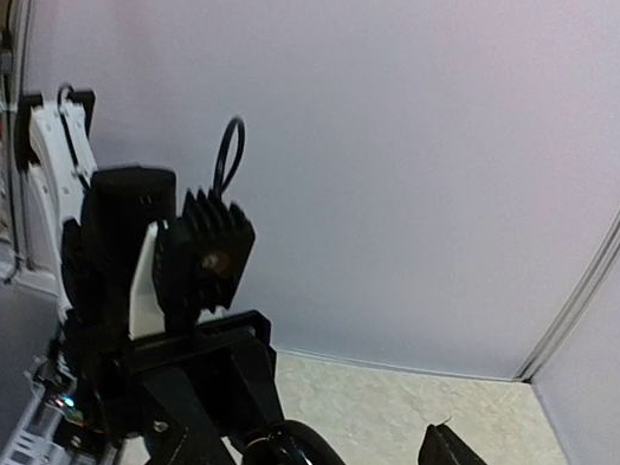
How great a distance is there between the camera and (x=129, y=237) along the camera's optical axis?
0.226 meters

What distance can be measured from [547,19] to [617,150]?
10.10 inches

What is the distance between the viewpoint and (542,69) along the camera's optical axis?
47.8 cm

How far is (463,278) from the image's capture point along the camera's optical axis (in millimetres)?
636

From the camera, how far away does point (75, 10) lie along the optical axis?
43.2 centimetres

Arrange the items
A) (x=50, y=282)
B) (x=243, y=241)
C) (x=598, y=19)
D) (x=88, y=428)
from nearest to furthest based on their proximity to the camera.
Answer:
(x=243, y=241) < (x=88, y=428) < (x=598, y=19) < (x=50, y=282)

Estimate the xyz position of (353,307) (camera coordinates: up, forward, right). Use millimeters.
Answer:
(-123, 656, 71)

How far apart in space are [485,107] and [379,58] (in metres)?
0.165

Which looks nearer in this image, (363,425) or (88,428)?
(88,428)

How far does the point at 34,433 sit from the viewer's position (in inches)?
14.42

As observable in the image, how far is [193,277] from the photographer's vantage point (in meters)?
0.157

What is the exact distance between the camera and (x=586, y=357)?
1.972 feet

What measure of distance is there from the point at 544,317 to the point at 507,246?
0.211 meters

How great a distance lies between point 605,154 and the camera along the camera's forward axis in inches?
21.02

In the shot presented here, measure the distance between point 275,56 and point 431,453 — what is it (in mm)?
486

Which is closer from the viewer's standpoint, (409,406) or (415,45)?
(415,45)

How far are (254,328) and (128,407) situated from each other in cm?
8.4

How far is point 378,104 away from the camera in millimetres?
507

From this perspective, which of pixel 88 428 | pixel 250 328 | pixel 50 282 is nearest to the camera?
pixel 250 328

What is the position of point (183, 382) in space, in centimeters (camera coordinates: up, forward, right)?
(-6.6, 16.4, -5.6)

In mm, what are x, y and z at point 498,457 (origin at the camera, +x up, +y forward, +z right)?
(-354, 523, 301)

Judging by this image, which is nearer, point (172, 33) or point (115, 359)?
point (115, 359)

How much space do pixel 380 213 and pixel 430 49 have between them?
0.243m
